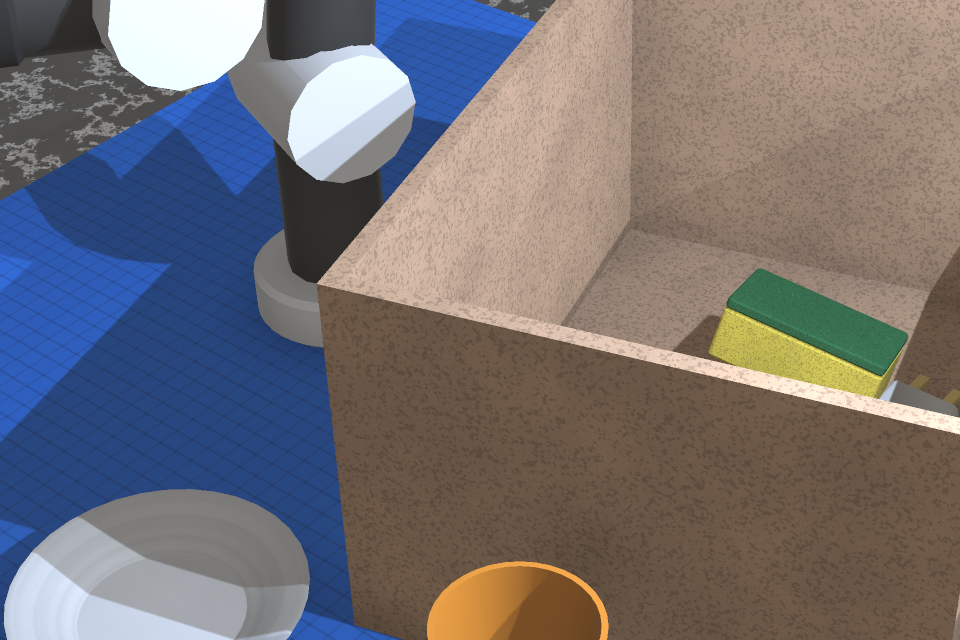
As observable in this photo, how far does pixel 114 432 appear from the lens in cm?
111.8

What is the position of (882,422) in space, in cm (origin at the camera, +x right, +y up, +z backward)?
(16.3, -4.2, -76.6)

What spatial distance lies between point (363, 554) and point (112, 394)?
0.876 feet

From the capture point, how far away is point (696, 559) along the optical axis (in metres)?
0.855

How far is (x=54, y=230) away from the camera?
50.89 inches

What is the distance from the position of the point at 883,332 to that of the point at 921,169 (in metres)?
0.126

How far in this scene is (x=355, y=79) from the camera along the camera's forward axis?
3.525ft

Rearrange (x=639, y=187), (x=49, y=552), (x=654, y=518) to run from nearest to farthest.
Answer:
(x=654, y=518) < (x=49, y=552) < (x=639, y=187)

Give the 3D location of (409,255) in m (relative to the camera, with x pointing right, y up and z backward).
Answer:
(-0.034, 0.031, -0.920)

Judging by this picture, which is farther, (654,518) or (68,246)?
(68,246)

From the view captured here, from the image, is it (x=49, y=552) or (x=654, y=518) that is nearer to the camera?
(x=654, y=518)

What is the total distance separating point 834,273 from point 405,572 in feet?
1.340

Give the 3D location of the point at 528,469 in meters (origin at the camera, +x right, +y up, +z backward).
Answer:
(0.022, -0.069, -0.866)

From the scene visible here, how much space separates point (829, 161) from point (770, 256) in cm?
8.7

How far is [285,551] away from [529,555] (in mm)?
167

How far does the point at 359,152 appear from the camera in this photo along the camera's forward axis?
1.103 meters

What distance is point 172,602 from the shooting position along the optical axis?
998mm

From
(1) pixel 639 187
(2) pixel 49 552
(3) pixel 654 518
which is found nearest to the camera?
(3) pixel 654 518

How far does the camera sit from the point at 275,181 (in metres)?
1.332

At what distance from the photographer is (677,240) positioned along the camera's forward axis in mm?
1249

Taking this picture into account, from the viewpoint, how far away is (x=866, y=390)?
1.040 m

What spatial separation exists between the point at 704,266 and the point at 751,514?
0.418 metres

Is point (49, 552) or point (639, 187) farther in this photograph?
point (639, 187)
